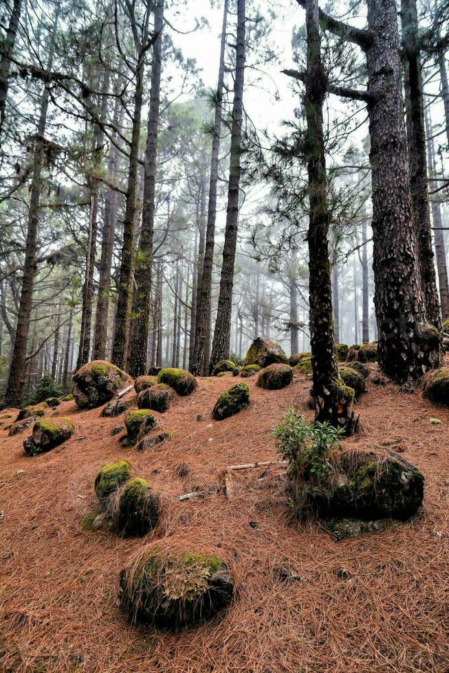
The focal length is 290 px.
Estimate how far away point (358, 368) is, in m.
4.582
